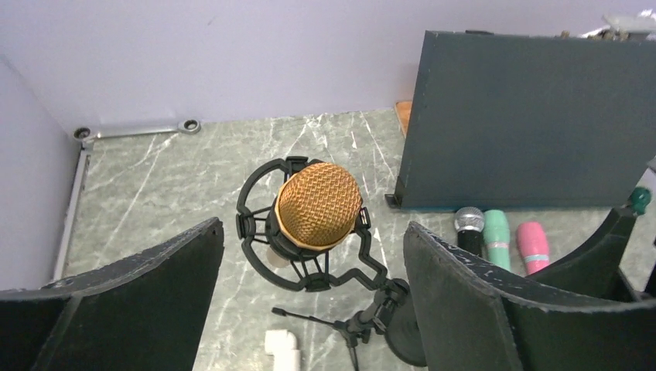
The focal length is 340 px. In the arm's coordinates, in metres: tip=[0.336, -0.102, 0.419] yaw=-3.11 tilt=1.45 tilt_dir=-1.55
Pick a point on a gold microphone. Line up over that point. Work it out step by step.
Gold microphone: at (317, 205)
Spot straight below the gripper: (306, 284)
Error right in the picture ≈ 0.003 m
Error up in the picture ≈ 0.021 m
Picture right, in the arm's axes = (cos(yaw), sin(yaw)) = (cos(-3.11), sin(-3.11)) = (-1.000, -0.032)
Picture up, in the arm's axes = (-sin(yaw), cos(yaw)) = (0.032, -1.000)
Move = error right * picture right + error up * picture up = 0.003 * (-1.000, -0.032) + 0.021 * (0.032, -1.000) = (-0.002, -0.021) m
New position = tip + move = (0.336, -0.102) + (-0.002, -0.021) = (0.334, -0.123) m
Length of the move = sqrt((-0.002)^2 + (-0.021)^2) = 0.021 m
Lined up before moving (within 0.02 m)? 0.021 >= 0.02, so no
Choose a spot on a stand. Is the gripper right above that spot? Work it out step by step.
Stand: at (392, 301)
Spot straight below the gripper: (306, 284)
Error right in the picture ≈ 0.061 m
Error up in the picture ≈ -0.007 m
Picture right, in the arm's axes = (cos(yaw), sin(yaw)) = (cos(-3.11), sin(-3.11)) = (-1.000, -0.032)
Picture up, in the arm's axes = (-sin(yaw), cos(yaw)) = (0.032, -1.000)
Move = error right * picture right + error up * picture up = 0.061 * (-1.000, -0.032) + (-0.007) * (0.032, -1.000) = (-0.061, 0.005) m
New position = tip + move = (0.336, -0.102) + (-0.061, 0.005) = (0.275, -0.097) m
Length of the move = sqrt((-0.061)^2 + 0.005^2) = 0.061 m
Lined up (within 0.02 m)? 0.061 >= 0.02, so no
